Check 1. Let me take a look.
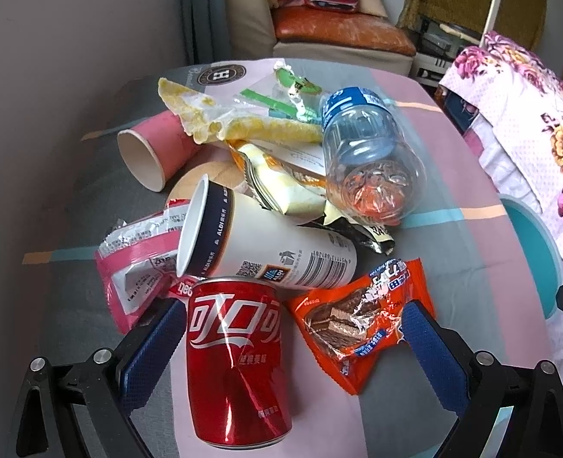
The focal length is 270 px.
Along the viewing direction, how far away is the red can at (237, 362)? The red can at (237, 362) is at a depth of 11.9 centimeters.
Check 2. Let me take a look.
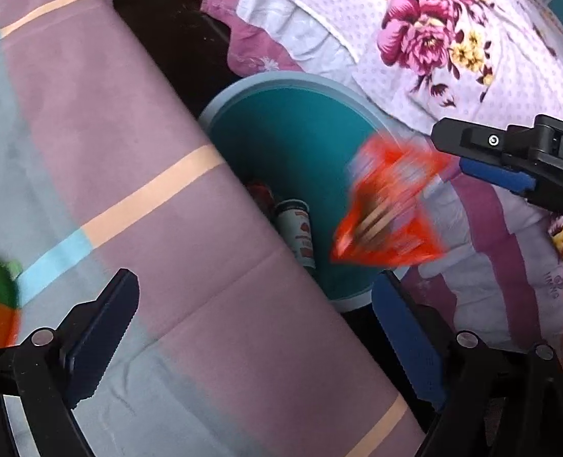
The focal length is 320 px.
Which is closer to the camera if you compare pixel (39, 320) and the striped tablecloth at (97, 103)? Of pixel (39, 320) and the striped tablecloth at (97, 103), the lower depth value goes to pixel (39, 320).
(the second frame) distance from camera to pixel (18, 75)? Pixel (18, 75) appears at a camera distance of 14.8 centimeters.
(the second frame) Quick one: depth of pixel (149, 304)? From the look of it, pixel (149, 304) is 15.2 centimeters from the camera.
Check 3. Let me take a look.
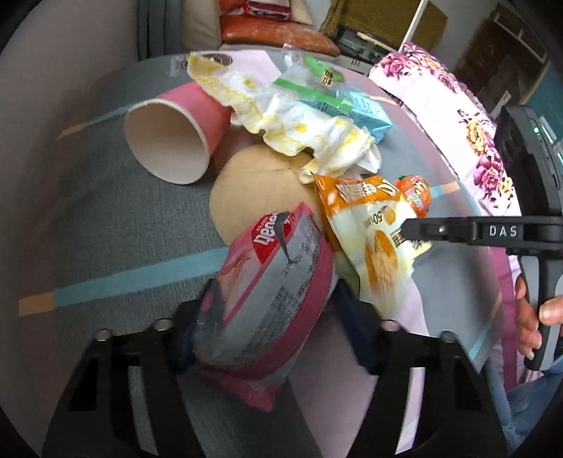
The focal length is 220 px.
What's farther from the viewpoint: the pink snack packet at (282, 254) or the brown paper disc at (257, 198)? For the pink snack packet at (282, 254) versus the brown paper disc at (257, 198), the deeper object is the brown paper disc.
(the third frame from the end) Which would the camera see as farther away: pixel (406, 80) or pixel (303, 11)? Of the pair pixel (406, 80) and pixel (303, 11), the one farther out is pixel (303, 11).
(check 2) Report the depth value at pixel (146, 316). Pixel (146, 316) lies at roughly 15.0 centimeters from the camera.
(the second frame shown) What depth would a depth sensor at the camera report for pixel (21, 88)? The depth of pixel (21, 88) is 14.8 centimeters.
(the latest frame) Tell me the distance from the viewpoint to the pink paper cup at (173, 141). The pink paper cup at (173, 141) is at a depth of 14.0 centimeters.
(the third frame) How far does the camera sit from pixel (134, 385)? The camera sees pixel (134, 385) at a depth of 8.8 centimeters.
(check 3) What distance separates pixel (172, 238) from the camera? The z-distance from the camera to pixel (172, 238) is 13.8 centimeters.
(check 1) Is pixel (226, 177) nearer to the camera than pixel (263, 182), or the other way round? Looking at pixel (263, 182) and pixel (226, 177), the camera sits closer to pixel (263, 182).
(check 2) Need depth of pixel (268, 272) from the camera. The camera sees pixel (268, 272) at a depth of 17.9 centimeters.
